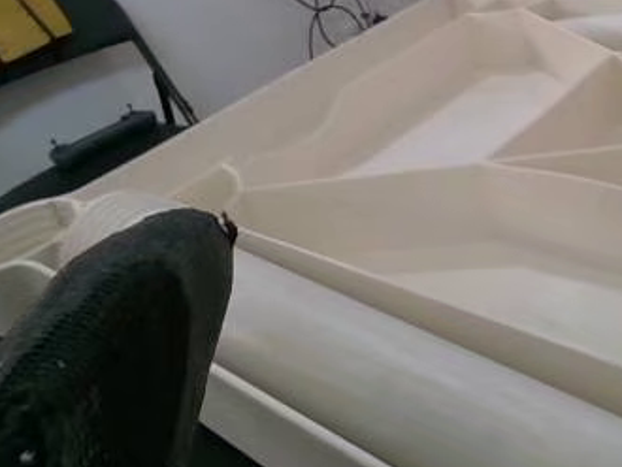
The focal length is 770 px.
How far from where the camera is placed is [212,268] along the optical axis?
0.313 feet

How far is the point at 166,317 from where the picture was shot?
0.268ft

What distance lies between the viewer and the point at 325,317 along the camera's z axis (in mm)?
233

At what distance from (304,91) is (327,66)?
0.021 metres

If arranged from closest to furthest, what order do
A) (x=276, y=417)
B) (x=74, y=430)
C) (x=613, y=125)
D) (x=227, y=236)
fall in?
(x=74, y=430) → (x=227, y=236) → (x=276, y=417) → (x=613, y=125)

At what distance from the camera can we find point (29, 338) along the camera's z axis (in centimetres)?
7.1

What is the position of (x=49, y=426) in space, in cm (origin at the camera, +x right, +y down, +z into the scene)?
(-2.0, 1.5, 6.7)

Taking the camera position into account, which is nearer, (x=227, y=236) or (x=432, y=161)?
(x=227, y=236)

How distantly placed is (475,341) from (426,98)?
0.702 ft

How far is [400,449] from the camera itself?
197mm

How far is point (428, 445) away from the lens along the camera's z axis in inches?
7.57

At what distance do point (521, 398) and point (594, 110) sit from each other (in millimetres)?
174

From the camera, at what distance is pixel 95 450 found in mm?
71

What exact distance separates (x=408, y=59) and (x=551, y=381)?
0.871 ft

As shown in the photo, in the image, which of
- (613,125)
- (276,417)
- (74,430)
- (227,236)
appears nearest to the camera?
(74,430)

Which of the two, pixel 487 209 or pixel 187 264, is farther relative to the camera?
pixel 487 209

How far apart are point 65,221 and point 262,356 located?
0.128 meters

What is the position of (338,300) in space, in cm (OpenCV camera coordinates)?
(1.0, 2.1, 24.2)

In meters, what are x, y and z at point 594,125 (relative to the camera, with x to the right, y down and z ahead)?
(0.121, -0.045, 0.314)

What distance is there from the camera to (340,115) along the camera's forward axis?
0.395 metres

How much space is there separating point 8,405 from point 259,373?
6.74 inches

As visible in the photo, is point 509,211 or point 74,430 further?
point 509,211

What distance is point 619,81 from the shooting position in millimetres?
327
